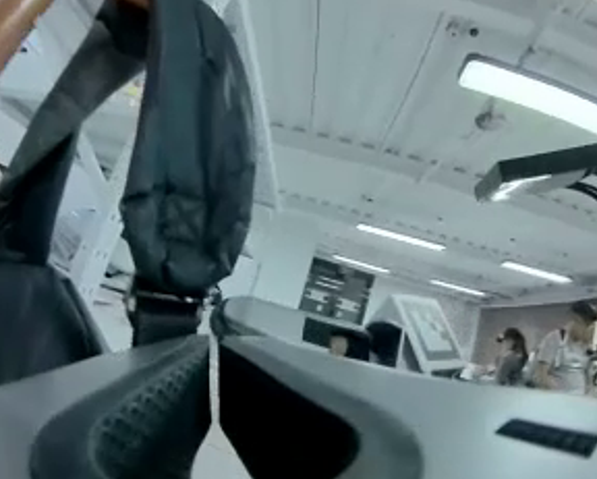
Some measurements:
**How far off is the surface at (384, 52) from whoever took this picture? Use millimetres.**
Close to 1832 mm.

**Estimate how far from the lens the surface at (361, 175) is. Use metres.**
I'd estimate 3.551 m.

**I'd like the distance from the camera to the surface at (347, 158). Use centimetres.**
It's 302.0 cm away.

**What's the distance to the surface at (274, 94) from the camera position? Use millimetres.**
2543 mm or so.

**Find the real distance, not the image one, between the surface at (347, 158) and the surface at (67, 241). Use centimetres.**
Around 261.6 cm, point to point.

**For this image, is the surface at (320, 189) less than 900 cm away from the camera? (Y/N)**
Y

